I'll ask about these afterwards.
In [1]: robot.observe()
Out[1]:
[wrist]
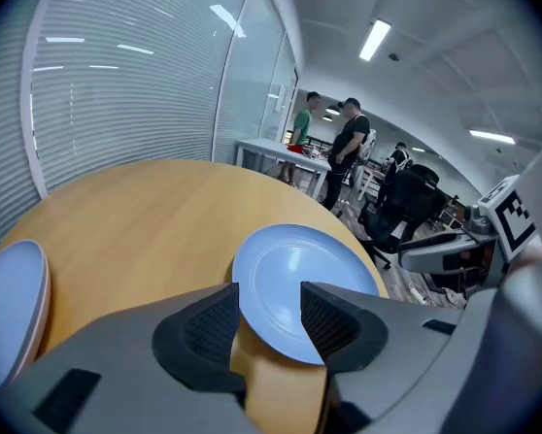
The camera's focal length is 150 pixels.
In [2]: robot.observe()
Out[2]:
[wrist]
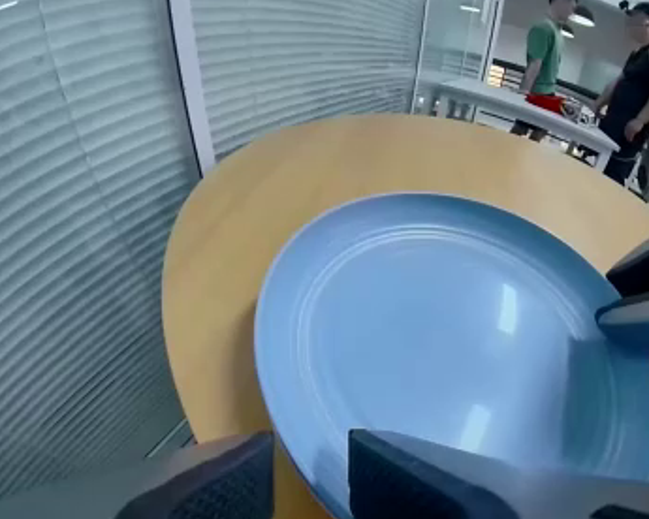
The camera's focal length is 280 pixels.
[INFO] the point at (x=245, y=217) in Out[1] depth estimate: 378 millimetres.
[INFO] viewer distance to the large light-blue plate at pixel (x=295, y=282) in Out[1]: 250 millimetres.
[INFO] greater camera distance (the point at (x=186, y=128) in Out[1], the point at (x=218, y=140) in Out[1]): The point at (x=218, y=140) in Out[1].
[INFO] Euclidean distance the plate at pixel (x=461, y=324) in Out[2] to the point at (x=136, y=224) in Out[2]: 465 millimetres.
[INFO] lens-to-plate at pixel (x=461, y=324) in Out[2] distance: 155 millimetres.
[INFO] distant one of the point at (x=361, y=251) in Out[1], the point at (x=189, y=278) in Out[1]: The point at (x=361, y=251) in Out[1].
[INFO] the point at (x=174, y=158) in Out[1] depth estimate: 828 millimetres.
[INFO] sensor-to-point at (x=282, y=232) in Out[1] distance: 323 millimetres.
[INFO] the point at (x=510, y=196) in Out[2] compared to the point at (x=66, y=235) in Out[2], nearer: The point at (x=66, y=235) in Out[2].
